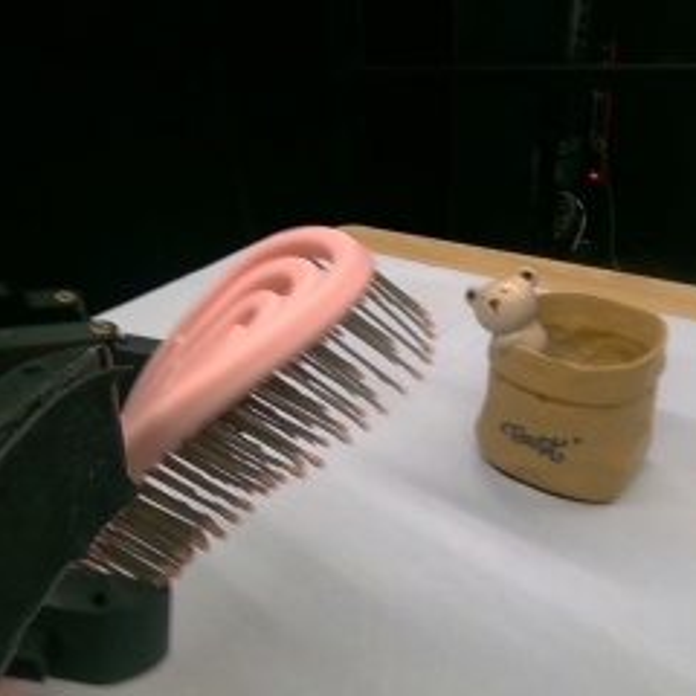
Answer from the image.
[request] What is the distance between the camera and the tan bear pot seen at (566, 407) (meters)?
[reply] approximately 0.270 meters
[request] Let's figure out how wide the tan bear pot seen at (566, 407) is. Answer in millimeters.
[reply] approximately 73 millimeters
